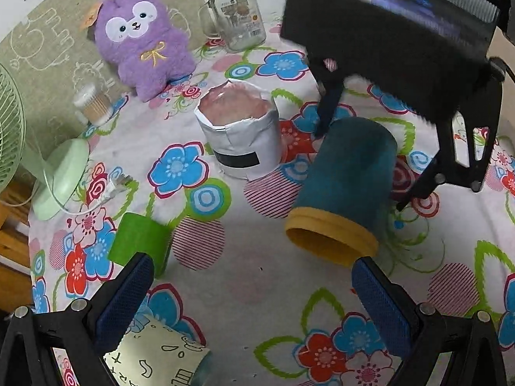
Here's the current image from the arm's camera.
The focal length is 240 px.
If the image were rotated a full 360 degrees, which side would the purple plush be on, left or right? left
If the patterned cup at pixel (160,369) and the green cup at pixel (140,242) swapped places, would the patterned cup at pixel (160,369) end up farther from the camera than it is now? yes
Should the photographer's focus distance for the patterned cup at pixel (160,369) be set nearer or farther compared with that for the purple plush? nearer
